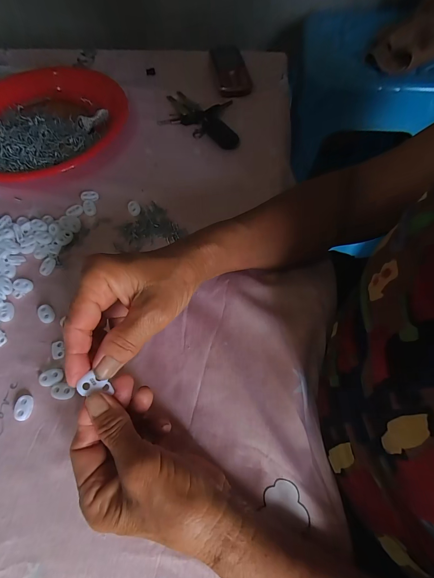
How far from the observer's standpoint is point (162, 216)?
1.178 feet

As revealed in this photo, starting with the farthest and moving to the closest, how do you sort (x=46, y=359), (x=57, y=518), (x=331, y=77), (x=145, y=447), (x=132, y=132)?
(x=331, y=77)
(x=132, y=132)
(x=46, y=359)
(x=57, y=518)
(x=145, y=447)

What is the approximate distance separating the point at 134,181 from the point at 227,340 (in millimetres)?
256

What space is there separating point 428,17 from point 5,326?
2.821 ft

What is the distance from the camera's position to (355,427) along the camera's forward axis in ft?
0.728

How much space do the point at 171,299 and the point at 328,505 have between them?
0.215 metres

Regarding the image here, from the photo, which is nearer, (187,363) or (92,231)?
(187,363)

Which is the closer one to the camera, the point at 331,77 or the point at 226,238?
the point at 226,238

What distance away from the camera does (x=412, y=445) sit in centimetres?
16.6

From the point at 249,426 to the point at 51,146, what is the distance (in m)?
0.462

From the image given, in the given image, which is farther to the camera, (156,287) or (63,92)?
(63,92)

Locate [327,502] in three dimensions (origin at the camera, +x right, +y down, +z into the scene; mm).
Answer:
(91, 182, 219)

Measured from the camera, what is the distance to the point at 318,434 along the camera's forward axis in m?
0.250

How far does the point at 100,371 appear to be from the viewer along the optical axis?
182 mm

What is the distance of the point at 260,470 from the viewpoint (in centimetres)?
21.6

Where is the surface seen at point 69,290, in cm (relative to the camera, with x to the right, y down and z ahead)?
(-16.8, 0.5, 30.0)

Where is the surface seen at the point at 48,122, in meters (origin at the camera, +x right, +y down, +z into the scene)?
(-0.258, -0.243, 0.435)

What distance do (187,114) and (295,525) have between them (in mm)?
526

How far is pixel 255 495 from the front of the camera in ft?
0.679

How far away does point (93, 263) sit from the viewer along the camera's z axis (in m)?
0.189

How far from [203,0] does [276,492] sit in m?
1.068

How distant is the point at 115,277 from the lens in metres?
0.189

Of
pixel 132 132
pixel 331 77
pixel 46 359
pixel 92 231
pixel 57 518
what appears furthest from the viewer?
pixel 331 77
